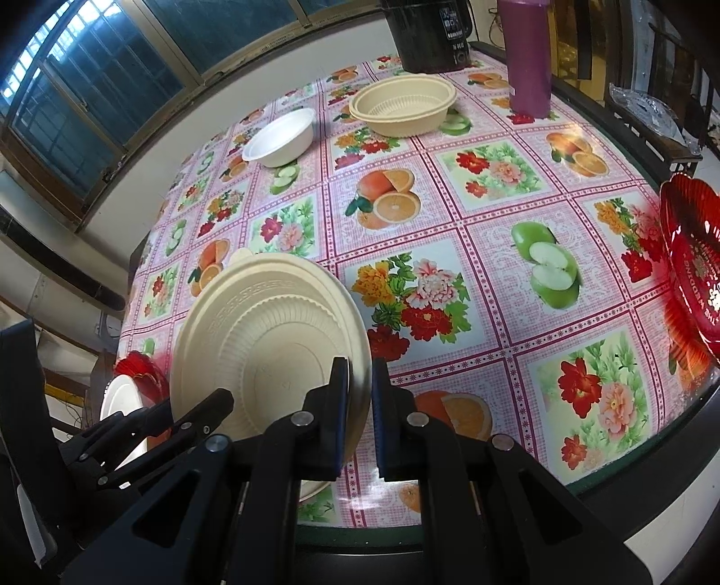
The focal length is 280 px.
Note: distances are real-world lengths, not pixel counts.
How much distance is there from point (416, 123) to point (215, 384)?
13.15 inches

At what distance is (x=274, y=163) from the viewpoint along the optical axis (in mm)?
363

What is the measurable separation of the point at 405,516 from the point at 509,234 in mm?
235

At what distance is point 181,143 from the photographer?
1073 millimetres

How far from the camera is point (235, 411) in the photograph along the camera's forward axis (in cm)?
17.1

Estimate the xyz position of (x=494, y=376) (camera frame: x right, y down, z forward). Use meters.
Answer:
(0.093, 0.054, 0.166)

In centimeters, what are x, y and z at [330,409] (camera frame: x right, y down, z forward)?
(-0.9, 3.7, 8.5)

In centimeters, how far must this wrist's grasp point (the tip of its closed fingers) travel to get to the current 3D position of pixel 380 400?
4.1

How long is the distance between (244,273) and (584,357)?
240 mm

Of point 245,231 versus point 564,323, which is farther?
point 245,231

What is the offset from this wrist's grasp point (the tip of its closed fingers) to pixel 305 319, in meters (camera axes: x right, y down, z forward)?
(-0.034, -0.022, 0.045)

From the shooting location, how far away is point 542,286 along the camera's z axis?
0.179m

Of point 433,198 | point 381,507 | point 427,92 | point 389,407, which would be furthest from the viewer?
point 427,92

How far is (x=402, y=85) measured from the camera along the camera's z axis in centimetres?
32.1

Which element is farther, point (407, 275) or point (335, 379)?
point (407, 275)

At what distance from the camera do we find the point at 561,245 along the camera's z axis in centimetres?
18.5

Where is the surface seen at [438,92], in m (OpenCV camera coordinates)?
(0.114, -0.287, 0.298)

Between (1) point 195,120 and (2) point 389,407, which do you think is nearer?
(2) point 389,407

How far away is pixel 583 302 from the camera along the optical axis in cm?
15.9

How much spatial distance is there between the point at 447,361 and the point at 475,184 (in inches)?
6.97

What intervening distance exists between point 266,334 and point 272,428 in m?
0.115

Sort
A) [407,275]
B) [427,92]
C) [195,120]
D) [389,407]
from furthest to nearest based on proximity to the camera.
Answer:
1. [195,120]
2. [427,92]
3. [407,275]
4. [389,407]

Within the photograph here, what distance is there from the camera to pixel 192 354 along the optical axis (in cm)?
16.7

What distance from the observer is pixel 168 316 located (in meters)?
0.328

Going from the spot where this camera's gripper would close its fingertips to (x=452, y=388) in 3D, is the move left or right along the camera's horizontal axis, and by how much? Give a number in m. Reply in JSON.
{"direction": "right", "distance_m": 0.064}

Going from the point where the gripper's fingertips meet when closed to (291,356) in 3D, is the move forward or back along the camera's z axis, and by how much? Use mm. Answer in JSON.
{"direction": "forward", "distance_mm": 41}

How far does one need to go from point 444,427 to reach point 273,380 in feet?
0.417
